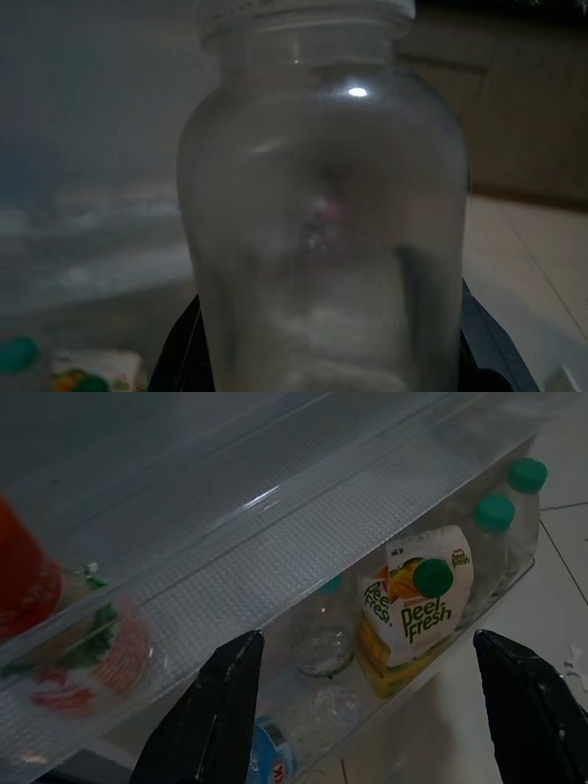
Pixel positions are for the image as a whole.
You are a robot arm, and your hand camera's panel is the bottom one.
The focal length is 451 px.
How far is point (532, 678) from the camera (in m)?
0.09
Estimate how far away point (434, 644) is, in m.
0.36
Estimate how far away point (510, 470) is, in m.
0.34
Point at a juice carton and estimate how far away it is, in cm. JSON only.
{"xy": [413, 614], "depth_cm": 31.6}
